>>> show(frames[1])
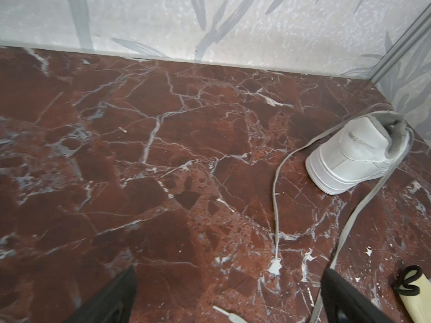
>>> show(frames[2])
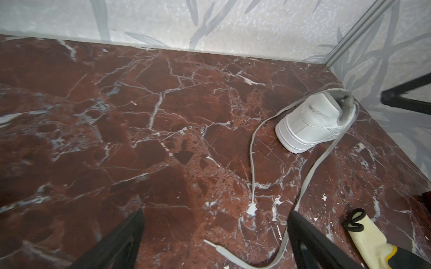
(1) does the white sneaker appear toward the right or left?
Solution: right
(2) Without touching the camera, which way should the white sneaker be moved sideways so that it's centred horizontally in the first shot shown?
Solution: left
